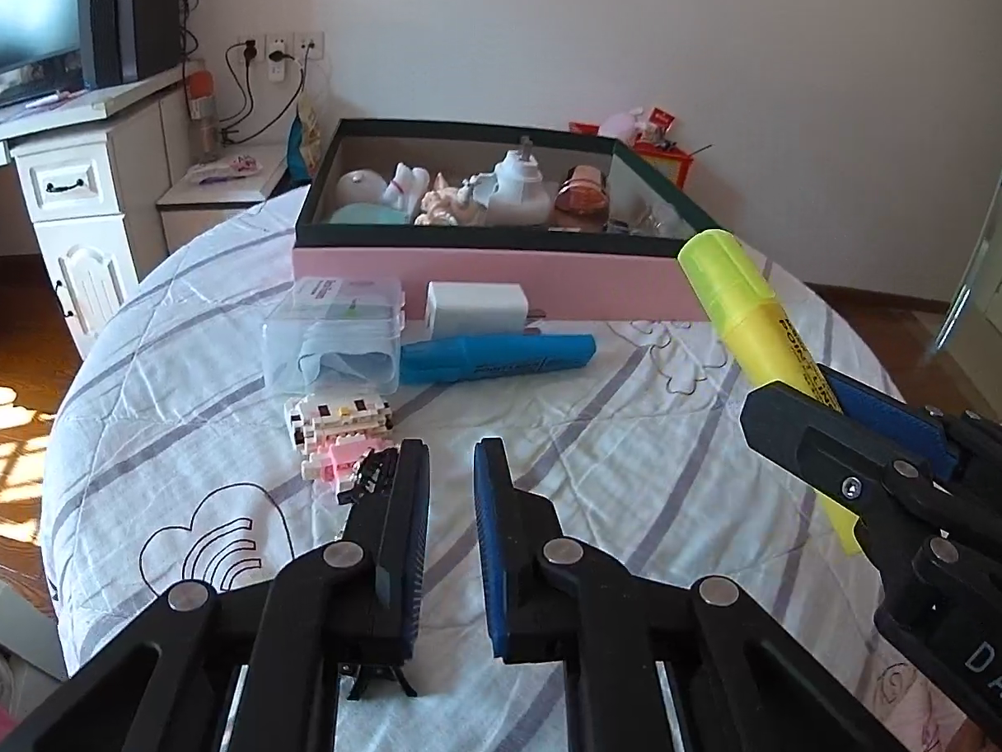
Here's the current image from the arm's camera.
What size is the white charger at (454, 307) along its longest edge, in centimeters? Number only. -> 5.2
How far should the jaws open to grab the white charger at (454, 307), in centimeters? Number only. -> 2.6
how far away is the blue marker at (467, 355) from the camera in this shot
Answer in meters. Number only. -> 0.246
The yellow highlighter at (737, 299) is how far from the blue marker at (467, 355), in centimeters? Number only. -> 14.4
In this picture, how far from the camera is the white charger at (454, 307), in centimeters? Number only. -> 25.1
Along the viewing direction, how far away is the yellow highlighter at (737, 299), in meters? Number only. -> 0.121
